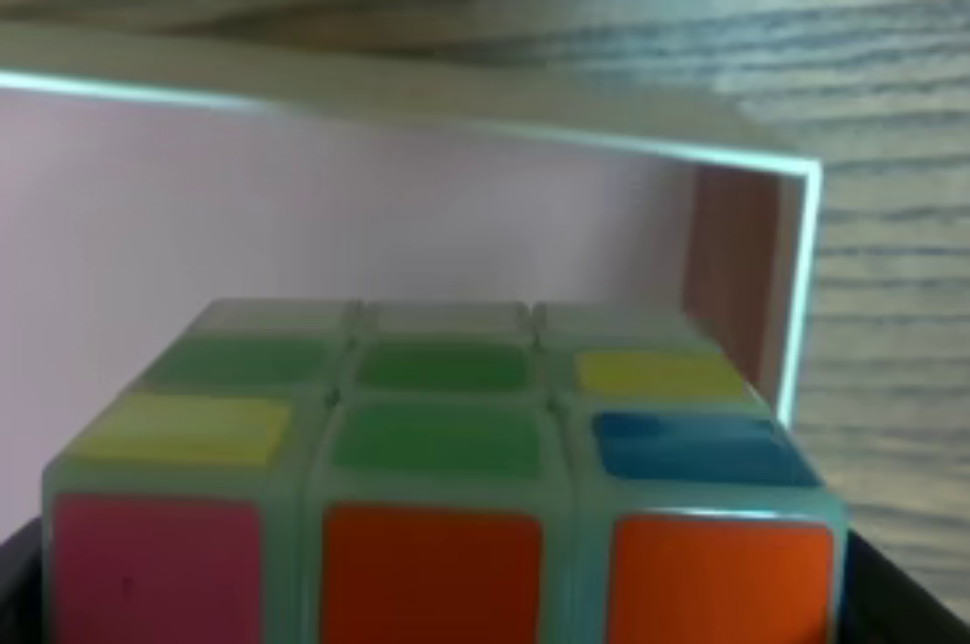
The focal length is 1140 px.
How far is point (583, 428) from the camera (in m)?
0.09
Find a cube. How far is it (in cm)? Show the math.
Pixel: (439, 481)
Endpoints: (310, 561), (565, 570)
Size in pixels = sqrt((565 - 310)^2 + (570 - 561)^2) = 255 px
Real size ≈ 1.7 cm
Depth = focal length * real size / size in pixels = 1140 * 1.7 / 255 = 7.6 cm
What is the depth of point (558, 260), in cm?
23.5
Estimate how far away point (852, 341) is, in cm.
23.2
